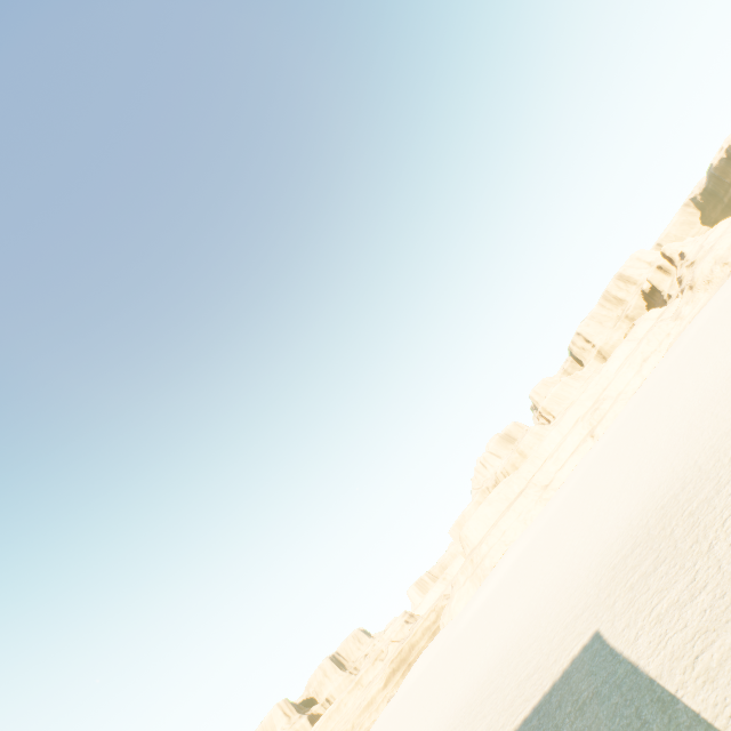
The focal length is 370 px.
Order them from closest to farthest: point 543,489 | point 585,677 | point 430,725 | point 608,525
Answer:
1. point 585,677
2. point 608,525
3. point 430,725
4. point 543,489

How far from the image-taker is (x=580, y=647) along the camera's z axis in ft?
48.3

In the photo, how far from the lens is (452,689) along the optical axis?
31.1 meters

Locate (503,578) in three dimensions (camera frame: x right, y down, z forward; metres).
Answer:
(20.42, 31.60, 54.22)

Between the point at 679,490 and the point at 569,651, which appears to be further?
the point at 679,490

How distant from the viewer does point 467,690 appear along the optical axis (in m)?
26.2

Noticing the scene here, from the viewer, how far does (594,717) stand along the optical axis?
1062 cm

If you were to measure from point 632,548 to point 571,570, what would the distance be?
840 cm

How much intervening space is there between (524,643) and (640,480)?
42.5 ft

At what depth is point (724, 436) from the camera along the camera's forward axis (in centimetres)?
1681

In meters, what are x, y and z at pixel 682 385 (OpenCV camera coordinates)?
(30.76, 1.94, 35.47)

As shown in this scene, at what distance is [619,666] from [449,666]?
129 feet

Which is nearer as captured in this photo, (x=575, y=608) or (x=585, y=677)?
(x=585, y=677)

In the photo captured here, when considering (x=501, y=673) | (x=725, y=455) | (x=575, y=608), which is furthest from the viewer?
(x=501, y=673)

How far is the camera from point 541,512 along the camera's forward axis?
67562 millimetres

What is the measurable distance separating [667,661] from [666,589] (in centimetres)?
325

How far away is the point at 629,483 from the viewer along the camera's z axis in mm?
26547

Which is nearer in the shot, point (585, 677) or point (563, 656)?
point (585, 677)

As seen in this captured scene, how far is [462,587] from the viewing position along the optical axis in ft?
249

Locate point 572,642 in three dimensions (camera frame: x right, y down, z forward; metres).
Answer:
(8.93, 11.94, 15.75)

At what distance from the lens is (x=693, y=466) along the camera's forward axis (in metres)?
17.6

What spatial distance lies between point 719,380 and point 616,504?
35.3 feet

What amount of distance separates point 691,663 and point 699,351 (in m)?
44.6
